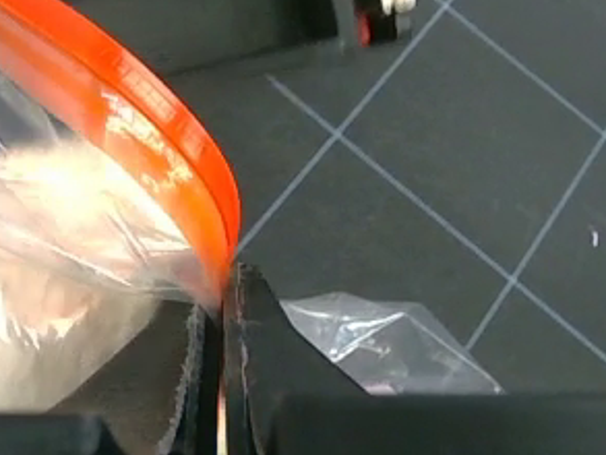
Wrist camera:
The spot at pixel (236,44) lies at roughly 0.14 metres from the camera.
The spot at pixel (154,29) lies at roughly 0.13 metres from the camera.
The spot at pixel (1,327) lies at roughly 0.13 metres from the camera.
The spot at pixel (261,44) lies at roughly 0.14 metres from the camera.
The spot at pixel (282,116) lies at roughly 0.39 metres from the camera.
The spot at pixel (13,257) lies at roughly 0.13 metres from the camera.
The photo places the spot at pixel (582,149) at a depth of 0.43 metres.
